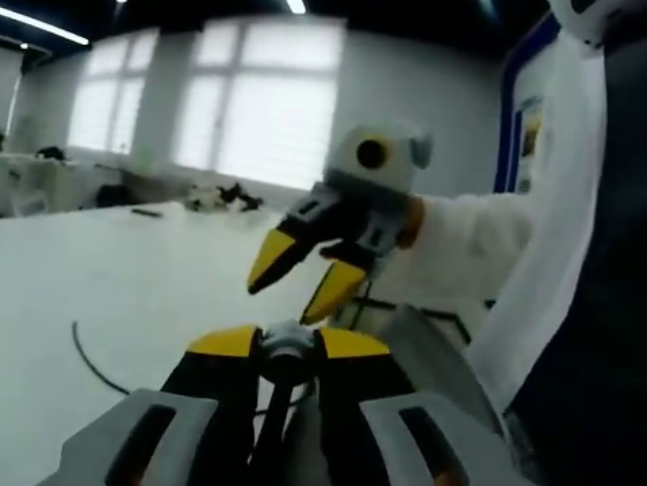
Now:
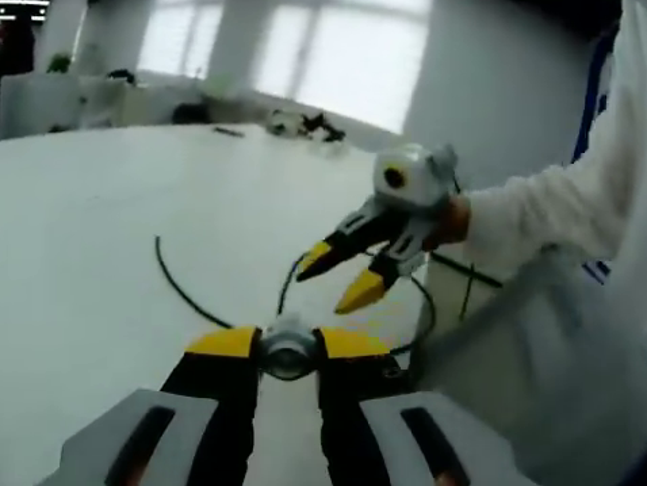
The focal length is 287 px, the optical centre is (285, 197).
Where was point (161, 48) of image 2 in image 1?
[88, 123]
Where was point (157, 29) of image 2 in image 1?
[84, 103]
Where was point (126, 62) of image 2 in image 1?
[56, 138]
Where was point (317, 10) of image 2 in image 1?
[231, 78]
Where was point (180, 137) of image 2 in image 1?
[103, 221]
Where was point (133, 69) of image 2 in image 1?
[62, 145]
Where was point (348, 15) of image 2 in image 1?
[261, 80]
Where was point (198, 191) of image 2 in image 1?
[112, 278]
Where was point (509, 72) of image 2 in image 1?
[420, 112]
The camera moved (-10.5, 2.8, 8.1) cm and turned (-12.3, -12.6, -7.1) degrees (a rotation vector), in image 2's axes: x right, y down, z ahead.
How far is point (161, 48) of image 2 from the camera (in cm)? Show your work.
Match in image 1: (88, 123)
Lens distortion: too large to triangulate
Depth by eye ≈ 339.6 cm
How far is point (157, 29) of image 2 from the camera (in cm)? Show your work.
Match in image 1: (84, 103)
Lens distortion: too large to triangulate
Depth by eye ≈ 337.5 cm
